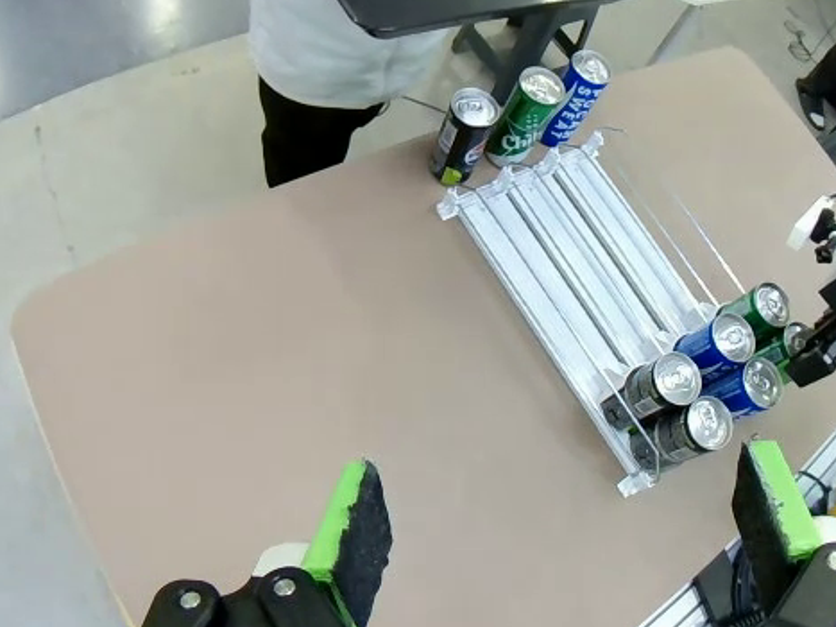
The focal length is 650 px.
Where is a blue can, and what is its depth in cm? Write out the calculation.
Pixel: (720, 348)
Opposite edges: (705, 326), (733, 370)
Span in the image = sqrt((733 - 705)**2 + (370 - 326)**2) = 52 px
Actual span ~ 5.2 cm
Distance = focal length * actual span / span in the image = 650 * 5.2 / 52 = 65.0 cm
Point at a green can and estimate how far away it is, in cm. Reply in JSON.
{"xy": [765, 305], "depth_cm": 64.3}
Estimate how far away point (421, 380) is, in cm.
63.6
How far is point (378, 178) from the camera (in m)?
0.710
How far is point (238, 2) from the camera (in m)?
1.845
